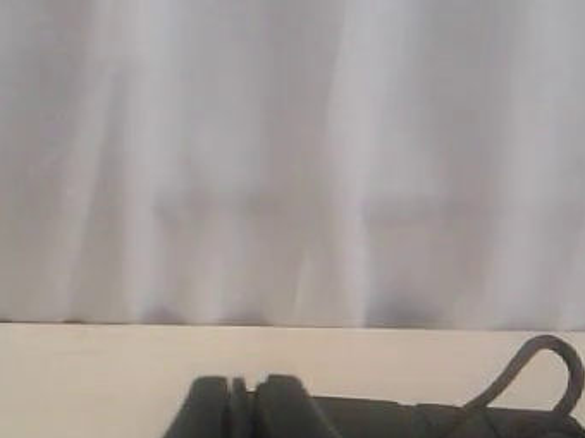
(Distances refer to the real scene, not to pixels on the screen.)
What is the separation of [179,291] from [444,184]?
0.796 feet

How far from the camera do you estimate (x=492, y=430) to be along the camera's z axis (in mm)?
491

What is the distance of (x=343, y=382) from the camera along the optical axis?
25.76 inches

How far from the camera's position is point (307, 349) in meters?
0.70

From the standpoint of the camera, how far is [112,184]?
661 mm

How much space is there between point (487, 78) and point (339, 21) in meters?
0.14

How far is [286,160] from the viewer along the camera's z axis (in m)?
0.69

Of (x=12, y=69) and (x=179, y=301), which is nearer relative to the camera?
(x=12, y=69)

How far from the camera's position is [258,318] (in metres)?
0.73

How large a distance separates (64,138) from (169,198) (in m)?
0.10

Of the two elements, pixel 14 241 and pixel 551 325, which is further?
pixel 551 325

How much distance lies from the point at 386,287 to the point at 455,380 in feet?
0.37

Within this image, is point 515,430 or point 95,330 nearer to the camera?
point 515,430

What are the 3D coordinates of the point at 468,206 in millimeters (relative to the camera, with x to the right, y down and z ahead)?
(152, -10, 738)

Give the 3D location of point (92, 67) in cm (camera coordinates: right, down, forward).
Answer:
(-14.7, -11.1, 62.2)

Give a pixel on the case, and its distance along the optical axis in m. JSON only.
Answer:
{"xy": [387, 421], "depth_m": 0.491}

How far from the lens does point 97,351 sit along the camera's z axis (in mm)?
658

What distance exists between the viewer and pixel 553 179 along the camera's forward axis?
74.5 cm
